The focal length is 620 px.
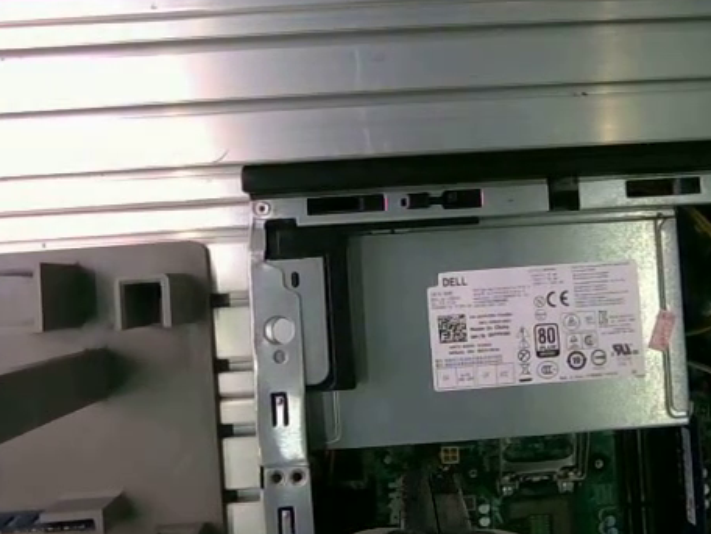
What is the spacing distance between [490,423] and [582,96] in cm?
24.6

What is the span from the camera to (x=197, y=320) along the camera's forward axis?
0.381 meters

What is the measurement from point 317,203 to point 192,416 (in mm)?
217

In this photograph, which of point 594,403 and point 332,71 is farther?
point 332,71

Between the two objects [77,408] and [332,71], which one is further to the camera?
[332,71]

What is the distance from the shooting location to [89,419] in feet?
1.251

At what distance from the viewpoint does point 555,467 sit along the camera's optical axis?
0.353 meters

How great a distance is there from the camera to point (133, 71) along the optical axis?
39.0 centimetres

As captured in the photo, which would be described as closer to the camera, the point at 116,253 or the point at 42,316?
the point at 42,316

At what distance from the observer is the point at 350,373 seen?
0.213 meters

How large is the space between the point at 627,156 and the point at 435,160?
67 mm

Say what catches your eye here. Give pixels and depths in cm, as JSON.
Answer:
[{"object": "fixture", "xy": [53, 406], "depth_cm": 32.1}, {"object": "power-supply box", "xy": [504, 327], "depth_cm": 22.0}, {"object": "socket", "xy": [535, 459], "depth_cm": 35.5}]

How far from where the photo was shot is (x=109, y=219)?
0.390 meters

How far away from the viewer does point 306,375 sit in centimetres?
21.2

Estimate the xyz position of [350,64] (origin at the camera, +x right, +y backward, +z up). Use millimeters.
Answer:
(-3, -384, 127)

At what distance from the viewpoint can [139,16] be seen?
391mm

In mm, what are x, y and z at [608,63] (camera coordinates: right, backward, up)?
(161, -377, 129)

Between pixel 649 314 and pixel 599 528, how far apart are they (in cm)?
19.6
